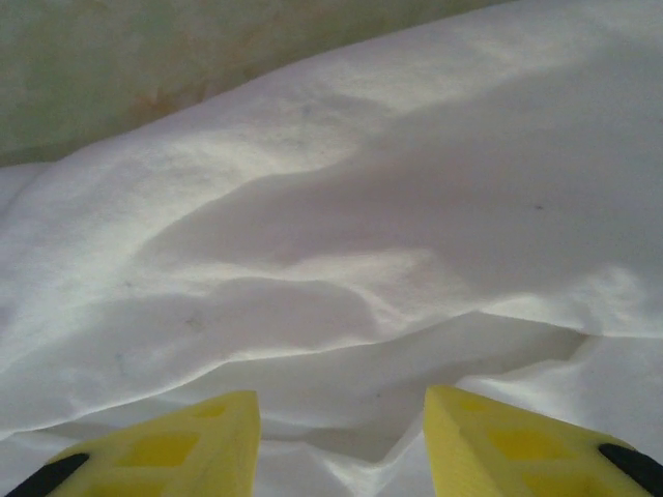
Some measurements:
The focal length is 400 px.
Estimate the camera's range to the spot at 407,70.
15.4 centimetres

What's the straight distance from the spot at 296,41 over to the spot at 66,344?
16.9 centimetres

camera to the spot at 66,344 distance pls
18.5 centimetres

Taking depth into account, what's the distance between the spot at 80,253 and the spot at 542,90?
19.1 centimetres

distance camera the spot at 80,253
16.2 centimetres

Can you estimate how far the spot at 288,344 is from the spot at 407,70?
12.0 centimetres

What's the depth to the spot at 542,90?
14.8 centimetres

